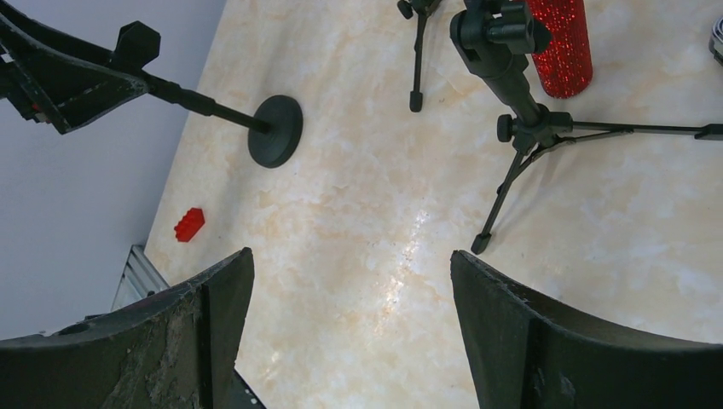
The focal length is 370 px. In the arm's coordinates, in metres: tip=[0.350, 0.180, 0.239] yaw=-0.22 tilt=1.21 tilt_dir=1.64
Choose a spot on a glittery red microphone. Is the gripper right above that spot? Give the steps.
Glittery red microphone: pixel (563, 64)
Spot straight below the gripper: (508, 281)
Gap right in the image ≈ 0.071 m
Gap up in the image ≈ 0.155 m
Image right, in the arm's axes = (cos(yaw), sin(yaw)) = (cos(-0.22), sin(-0.22)) = (0.976, -0.218)
Image up, in the arm's axes = (-sin(yaw), cos(yaw)) = (0.218, 0.976)
Move = gap right × image right + gap up × image up = 0.071 × (0.976, -0.218) + 0.155 × (0.218, 0.976) = (0.103, 0.136) m
New position = tip + move = (0.350, 0.180) + (0.103, 0.136) = (0.453, 0.316) m
Length of the move = √(0.103² + 0.136²) = 0.171 m
Lined up (within 0.02 m)? 0.171 ≥ 0.02, so no
